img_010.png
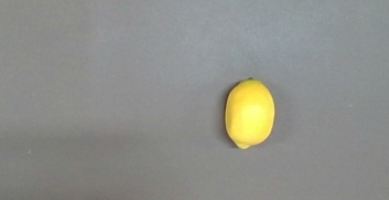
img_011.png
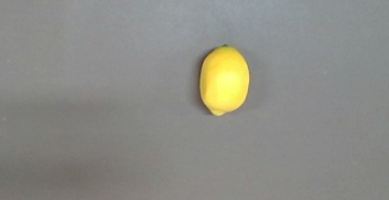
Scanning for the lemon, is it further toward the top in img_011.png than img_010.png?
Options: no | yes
yes
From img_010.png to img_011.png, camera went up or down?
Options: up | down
down
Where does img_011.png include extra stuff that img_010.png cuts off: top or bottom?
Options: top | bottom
bottom
